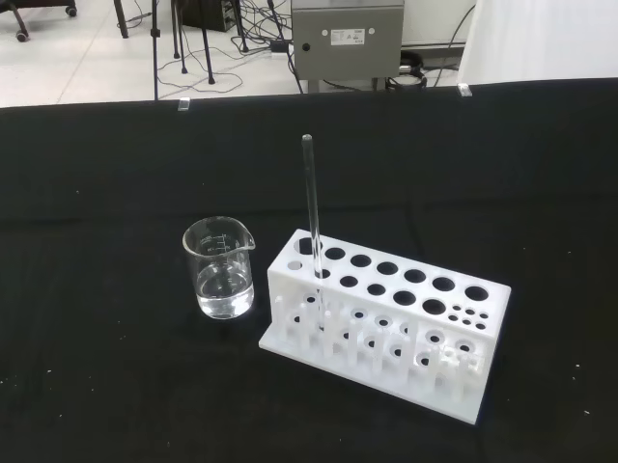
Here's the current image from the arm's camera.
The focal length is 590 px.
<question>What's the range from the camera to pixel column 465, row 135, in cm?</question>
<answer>Estimated at 94.3 centimetres.</answer>
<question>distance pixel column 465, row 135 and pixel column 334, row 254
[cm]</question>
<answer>My estimate is 42.9 centimetres.</answer>
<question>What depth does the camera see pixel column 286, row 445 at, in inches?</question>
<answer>Looks like 21.4 inches.</answer>
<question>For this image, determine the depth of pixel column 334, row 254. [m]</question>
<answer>Pixel column 334, row 254 sits about 0.621 metres away.</answer>
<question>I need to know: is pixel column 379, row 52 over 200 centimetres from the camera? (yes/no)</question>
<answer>Yes</answer>
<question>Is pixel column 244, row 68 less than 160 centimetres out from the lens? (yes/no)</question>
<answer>No</answer>
